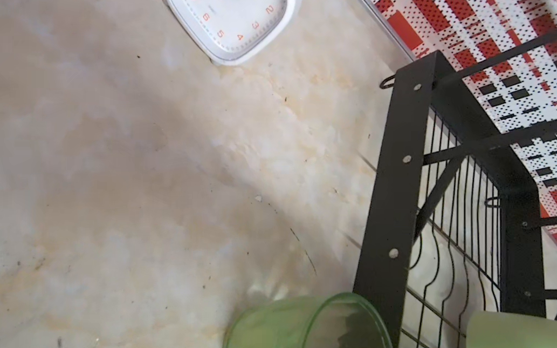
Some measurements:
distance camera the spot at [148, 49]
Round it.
27 centimeters from the camera.
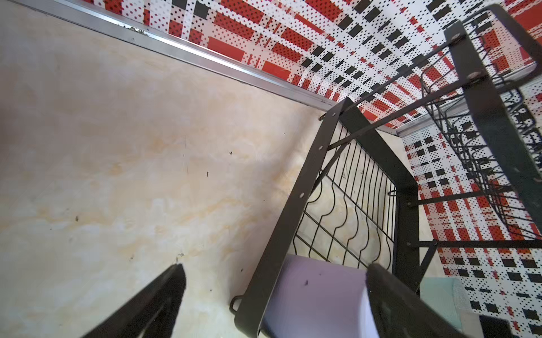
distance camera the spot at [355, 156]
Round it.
48 centimeters from the camera.
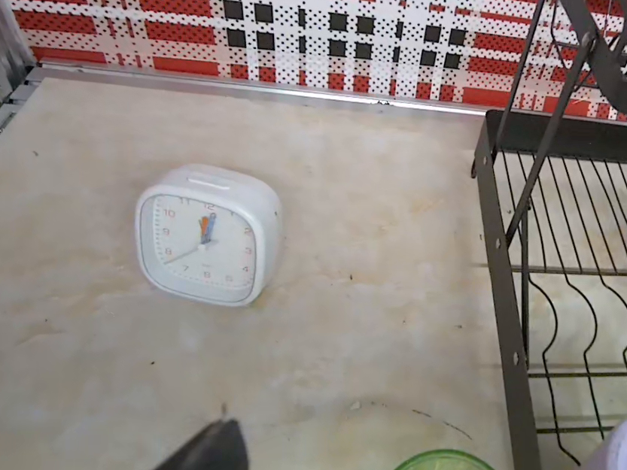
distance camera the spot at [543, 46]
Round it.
57 centimeters from the camera.
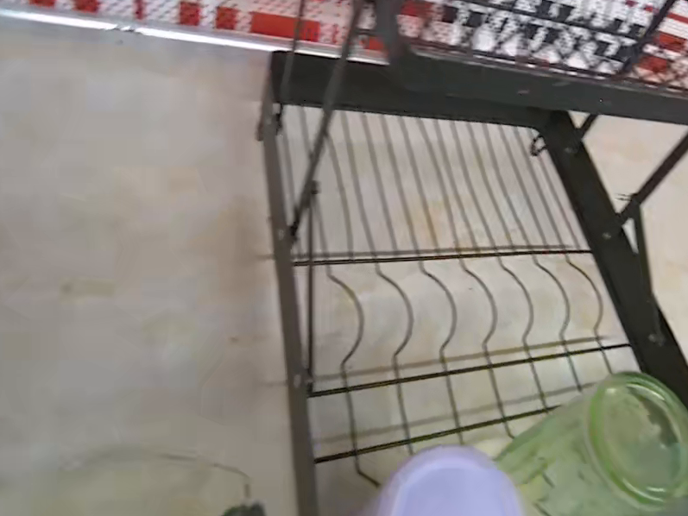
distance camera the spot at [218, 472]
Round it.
38 centimeters from the camera.
